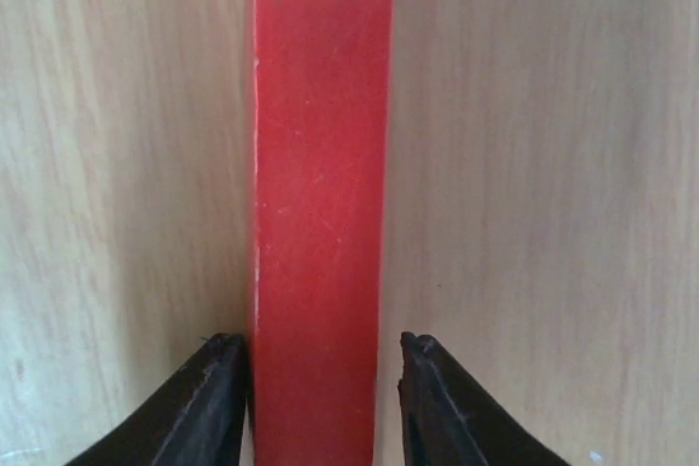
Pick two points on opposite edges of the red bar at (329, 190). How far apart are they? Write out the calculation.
Actual span ≈ 2.0 cm
Edges: (256, 190), (383, 191)
Span in the image = √((383 - 256)² + (191 - 190)²) = 127 px
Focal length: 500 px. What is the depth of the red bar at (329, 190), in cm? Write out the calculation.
Distance = focal length · actual span / span in the image = 500 · 2.0 / 127 = 7.9 cm
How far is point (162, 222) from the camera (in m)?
0.090
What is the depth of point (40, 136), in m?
0.083
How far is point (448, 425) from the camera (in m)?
0.068
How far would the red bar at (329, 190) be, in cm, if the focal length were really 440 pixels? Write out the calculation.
Distance = focal length · actual span / span in the image = 440 · 2.0 / 127 = 6.9 cm
